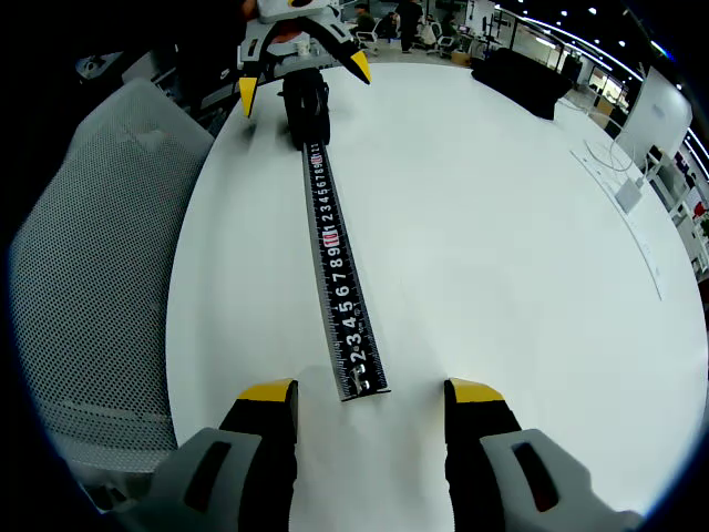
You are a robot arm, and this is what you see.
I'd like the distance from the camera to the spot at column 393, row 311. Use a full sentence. From where the picture was taken, the spot at column 393, row 311 is about 14.4 centimetres away.
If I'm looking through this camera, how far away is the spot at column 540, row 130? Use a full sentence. From the viewpoint of this photo, the spot at column 540, row 130 is 27.1 centimetres away.
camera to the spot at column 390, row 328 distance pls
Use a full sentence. The spot at column 390, row 328 is at a depth of 14.0 centimetres.
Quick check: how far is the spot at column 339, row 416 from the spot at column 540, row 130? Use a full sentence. The real-world distance between the spot at column 339, row 416 and the spot at column 540, row 130 is approximately 49.6 centimetres.
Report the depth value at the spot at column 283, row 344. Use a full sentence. The range from the camera to the spot at column 283, row 344 is 13.8 centimetres.
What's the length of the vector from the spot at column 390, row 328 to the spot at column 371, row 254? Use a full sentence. Taking depth into account, the spot at column 390, row 328 and the spot at column 371, row 254 are 5.4 centimetres apart.
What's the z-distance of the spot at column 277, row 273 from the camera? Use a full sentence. The spot at column 277, row 273 lies at roughly 16.1 centimetres from the camera.
